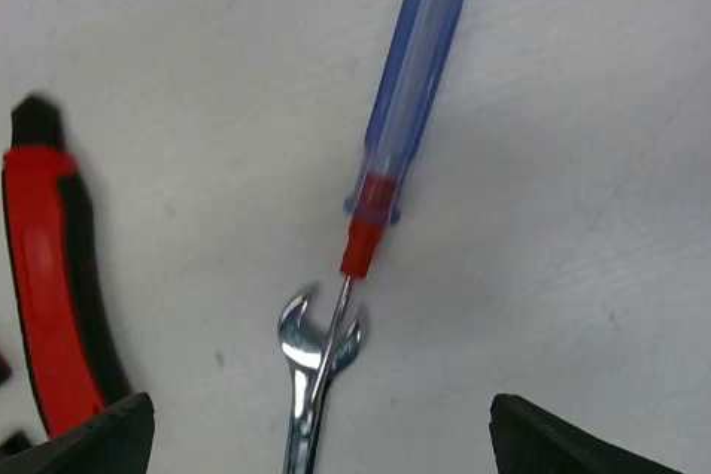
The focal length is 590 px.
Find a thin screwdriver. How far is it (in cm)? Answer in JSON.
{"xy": [427, 24], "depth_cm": 18.7}
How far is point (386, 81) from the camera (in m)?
0.195
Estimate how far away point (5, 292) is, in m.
0.260
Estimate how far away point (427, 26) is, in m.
0.187
